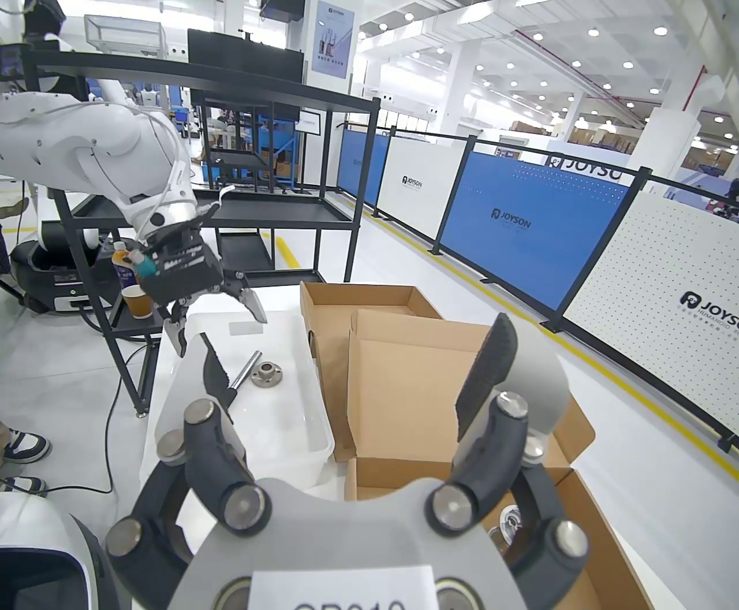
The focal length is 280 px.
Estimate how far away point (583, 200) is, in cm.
175.2
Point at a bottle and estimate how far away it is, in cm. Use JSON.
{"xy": [124, 270], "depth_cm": 99.8}
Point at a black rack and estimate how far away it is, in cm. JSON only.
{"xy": [257, 210], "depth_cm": 94.1}
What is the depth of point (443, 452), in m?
0.341
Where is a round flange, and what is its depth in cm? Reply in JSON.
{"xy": [268, 374], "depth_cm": 46.9}
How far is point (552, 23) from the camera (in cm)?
301.7
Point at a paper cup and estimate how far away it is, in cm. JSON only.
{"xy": [137, 299], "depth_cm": 99.1}
